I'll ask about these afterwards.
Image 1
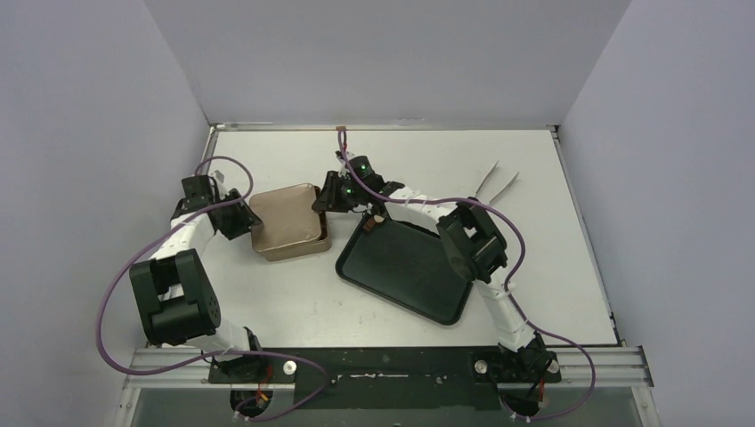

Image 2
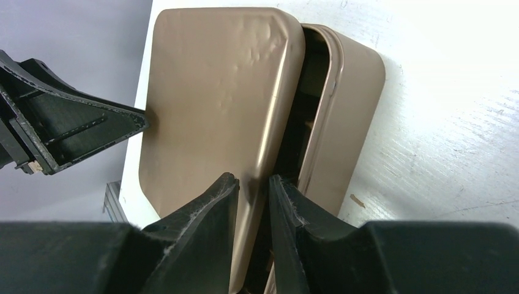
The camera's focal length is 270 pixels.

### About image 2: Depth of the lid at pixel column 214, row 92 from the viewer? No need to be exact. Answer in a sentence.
Measured from the camera, the lid at pixel column 214, row 92 is 17 cm away.

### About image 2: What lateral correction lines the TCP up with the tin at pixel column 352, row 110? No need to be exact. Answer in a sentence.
Measured left/right from the fingertips, the tin at pixel column 352, row 110 sits 5 cm to the right.

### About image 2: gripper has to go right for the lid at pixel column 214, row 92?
no

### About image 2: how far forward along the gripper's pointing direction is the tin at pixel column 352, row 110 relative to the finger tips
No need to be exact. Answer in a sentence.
Measured along the approach axis, the fingertips are short of the tin at pixel column 352, row 110 by 3 cm.

